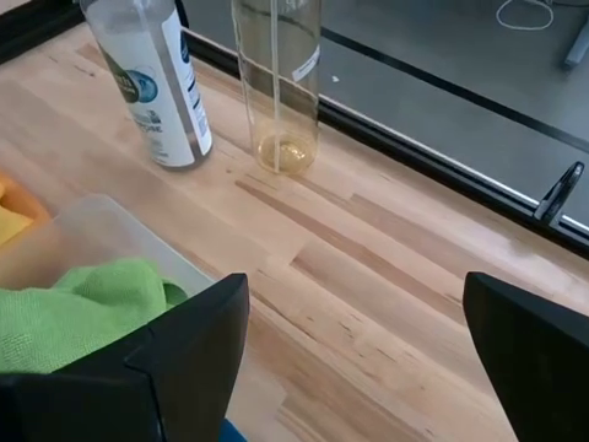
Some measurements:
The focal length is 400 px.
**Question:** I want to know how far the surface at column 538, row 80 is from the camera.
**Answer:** 1886 millimetres

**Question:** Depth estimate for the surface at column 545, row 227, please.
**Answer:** 398 millimetres

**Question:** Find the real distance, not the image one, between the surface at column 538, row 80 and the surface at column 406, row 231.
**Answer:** 1958 millimetres

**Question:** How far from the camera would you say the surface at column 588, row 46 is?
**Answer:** 2016 millimetres

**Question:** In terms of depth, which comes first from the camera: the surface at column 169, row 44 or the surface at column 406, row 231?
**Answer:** the surface at column 169, row 44

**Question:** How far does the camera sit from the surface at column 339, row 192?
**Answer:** 448 millimetres

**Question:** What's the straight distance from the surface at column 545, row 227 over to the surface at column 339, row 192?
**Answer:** 220 millimetres

